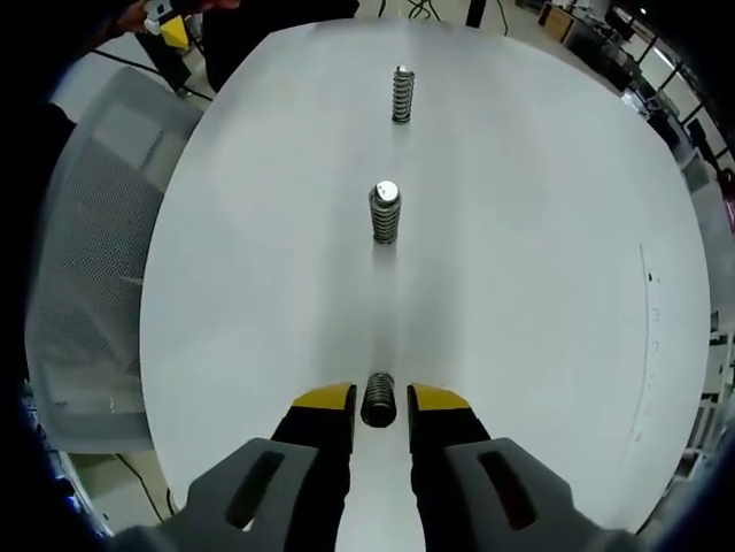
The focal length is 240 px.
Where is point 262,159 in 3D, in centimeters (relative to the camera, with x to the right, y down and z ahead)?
(-10.3, -10.9, 18.1)

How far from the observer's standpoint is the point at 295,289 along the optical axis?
0.160 metres

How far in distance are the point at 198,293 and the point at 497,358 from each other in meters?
0.236

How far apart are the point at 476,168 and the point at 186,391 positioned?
0.312m

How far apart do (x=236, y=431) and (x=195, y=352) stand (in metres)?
0.072

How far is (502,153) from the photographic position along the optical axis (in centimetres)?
17.8

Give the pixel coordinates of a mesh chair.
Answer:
(93, 230)

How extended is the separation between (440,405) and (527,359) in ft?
0.350

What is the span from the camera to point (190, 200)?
6.99 inches

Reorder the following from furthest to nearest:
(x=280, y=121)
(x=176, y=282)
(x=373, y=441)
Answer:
(x=280, y=121)
(x=176, y=282)
(x=373, y=441)

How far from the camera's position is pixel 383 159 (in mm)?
177

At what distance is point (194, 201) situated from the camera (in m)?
0.177

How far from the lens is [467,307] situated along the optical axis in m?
0.156

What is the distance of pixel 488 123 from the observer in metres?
0.185

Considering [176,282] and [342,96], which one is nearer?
[176,282]

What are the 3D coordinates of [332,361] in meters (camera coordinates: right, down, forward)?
(-0.029, 0.053, 0.151)

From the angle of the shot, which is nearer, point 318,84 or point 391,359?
point 391,359

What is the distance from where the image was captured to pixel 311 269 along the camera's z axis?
0.162 m
